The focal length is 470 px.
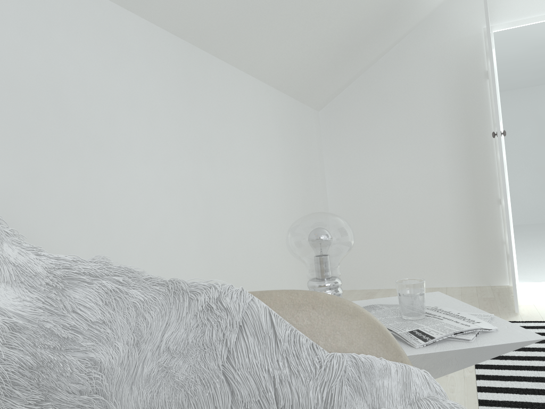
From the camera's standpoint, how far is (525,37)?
18.2ft

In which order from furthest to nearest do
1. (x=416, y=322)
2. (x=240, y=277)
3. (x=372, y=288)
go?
1. (x=372, y=288)
2. (x=240, y=277)
3. (x=416, y=322)

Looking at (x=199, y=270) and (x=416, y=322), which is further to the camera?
(x=199, y=270)

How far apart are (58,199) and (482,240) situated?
337 centimetres

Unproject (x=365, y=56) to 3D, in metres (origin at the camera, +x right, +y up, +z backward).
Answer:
(0.75, 1.19, -3.79)

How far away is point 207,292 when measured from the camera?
0.77 metres

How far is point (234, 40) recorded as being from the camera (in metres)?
2.44

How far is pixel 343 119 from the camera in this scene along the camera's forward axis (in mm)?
4199

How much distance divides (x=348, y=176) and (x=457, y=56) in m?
1.31

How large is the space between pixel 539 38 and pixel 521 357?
4.81 metres

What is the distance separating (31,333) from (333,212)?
148 inches

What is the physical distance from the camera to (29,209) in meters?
1.31

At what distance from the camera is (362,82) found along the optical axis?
4.12 meters

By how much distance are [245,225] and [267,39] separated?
104cm

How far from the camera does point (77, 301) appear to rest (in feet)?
2.21

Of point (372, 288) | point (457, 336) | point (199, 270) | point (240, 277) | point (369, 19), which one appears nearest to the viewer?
point (457, 336)

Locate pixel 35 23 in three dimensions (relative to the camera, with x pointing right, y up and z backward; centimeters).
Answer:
(-70, 53, -139)

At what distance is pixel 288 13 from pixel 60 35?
139 cm

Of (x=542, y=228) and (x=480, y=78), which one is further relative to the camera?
(x=542, y=228)

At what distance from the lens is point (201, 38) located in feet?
7.36

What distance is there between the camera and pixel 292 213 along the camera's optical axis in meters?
3.36

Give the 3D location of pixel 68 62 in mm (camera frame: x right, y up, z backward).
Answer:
(-646, 449, -1494)

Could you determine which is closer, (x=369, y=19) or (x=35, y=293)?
(x=35, y=293)
